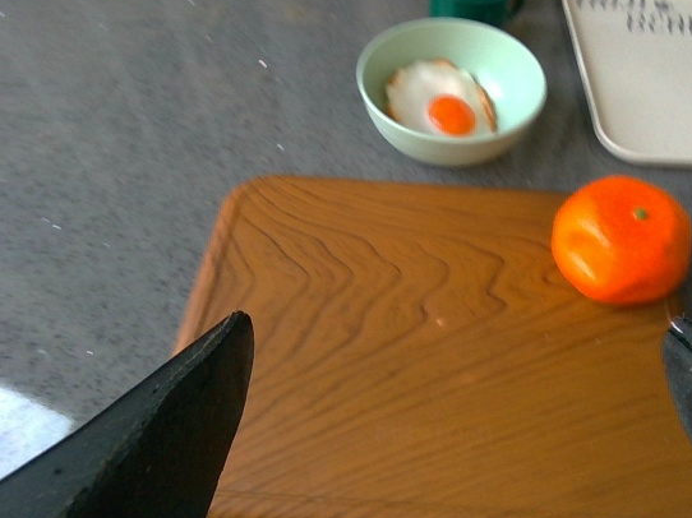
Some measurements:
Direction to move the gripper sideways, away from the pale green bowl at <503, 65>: left.
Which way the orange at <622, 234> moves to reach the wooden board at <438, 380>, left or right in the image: left.
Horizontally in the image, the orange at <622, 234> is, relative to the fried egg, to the right.
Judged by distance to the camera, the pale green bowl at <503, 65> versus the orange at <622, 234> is farther.
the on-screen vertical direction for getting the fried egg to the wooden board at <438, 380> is down
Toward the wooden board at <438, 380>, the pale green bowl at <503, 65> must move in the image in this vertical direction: down.
